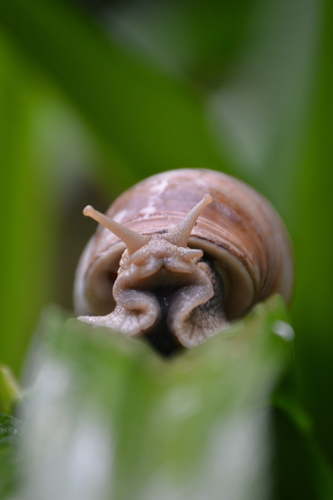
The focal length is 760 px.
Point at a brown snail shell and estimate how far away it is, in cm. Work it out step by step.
Position in the image: (213, 233)
Edges: (75, 281), (287, 233)
Apparent size = sqrt((287 - 75)^2 + (281 - 233)^2) = 217 px
Actual size ≈ 3.6 cm
Distance = focal length * actual size / apparent size = 760 * 3.6 / 217 = 12.6 cm
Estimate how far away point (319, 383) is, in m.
0.145
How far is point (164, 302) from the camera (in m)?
0.123
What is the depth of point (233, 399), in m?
0.076
